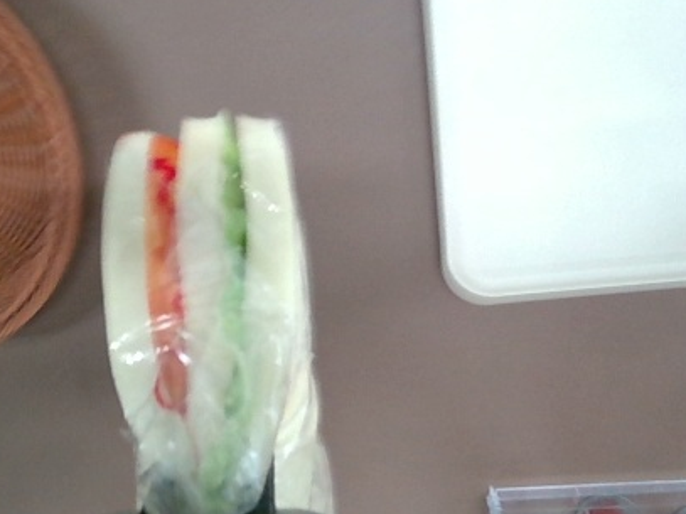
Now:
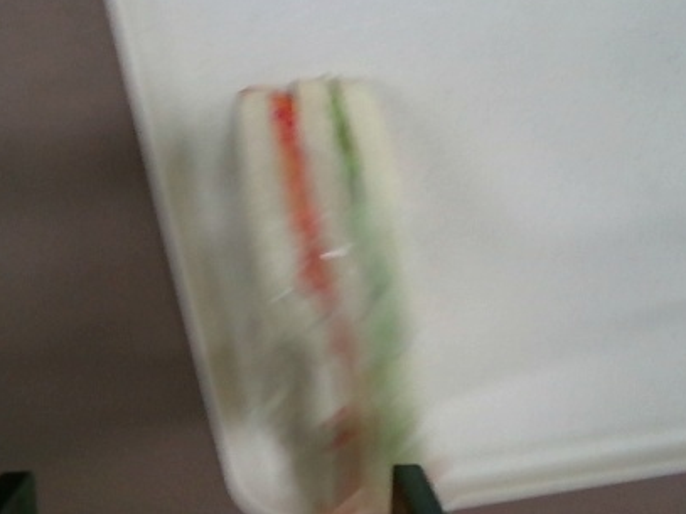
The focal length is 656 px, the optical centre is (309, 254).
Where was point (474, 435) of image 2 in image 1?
[594, 251]
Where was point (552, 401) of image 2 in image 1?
[644, 233]
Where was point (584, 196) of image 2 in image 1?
[673, 104]
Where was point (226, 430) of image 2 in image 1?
[447, 234]
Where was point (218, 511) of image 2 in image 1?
[431, 291]
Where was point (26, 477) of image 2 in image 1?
on the gripper
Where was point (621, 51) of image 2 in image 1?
out of view
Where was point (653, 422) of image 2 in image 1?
out of view
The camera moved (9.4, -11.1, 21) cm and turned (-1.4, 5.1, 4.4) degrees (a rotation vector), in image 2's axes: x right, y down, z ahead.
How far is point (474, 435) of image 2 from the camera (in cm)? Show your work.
In image 1: (594, 251)
Lens distortion: small
Corrected for the turn = (594, 251) rotated by (1.4, -5.1, -4.4) degrees = (526, 216)
Disparity in y = 216 − 435 = -219 px
Pixels from centre = 216 − 254 = -38 px
Depth = (focal length × move down − pixels from centre × move ahead) / disparity = (656 × (-11.1) − (-38) × 21) / (-219) = (-7281.6 − (-798)) / (-219) = -6483.6 / (-219) = 29.6 cm
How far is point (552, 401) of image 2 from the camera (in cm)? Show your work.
In image 1: (644, 233)
Lens distortion: small
Corrected for the turn = (644, 233) rotated by (1.4, -5.1, -4.4) degrees = (571, 196)
Disparity in y = 196 − 401 = -205 px
Pixels from centre = 196 − 254 = -58 px
Depth = (focal length × move down − pixels from centre × move ahead) / disparity = (656 × (-11.1) − (-58) × 21) / (-205) = (-7281.6 − (-1218)) / (-205) = -6063.6 / (-205) = 29.6 cm
